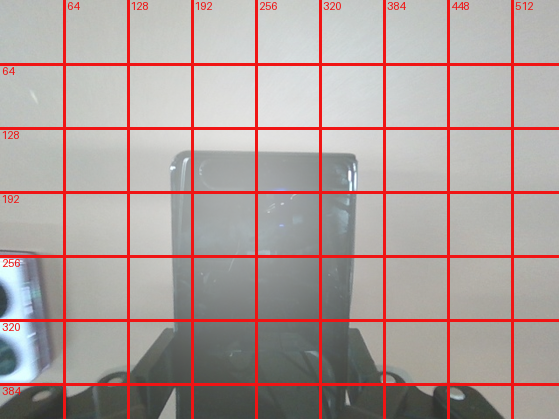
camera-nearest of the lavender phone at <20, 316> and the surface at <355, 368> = surface at <355, 368>
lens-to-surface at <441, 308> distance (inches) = 9
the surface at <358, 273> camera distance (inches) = 8
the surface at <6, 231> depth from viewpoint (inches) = 8
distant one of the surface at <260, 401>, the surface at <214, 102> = surface at <214, 102>
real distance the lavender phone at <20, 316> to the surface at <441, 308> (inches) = 10
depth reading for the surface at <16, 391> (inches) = 9
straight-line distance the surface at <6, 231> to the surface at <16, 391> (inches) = 5
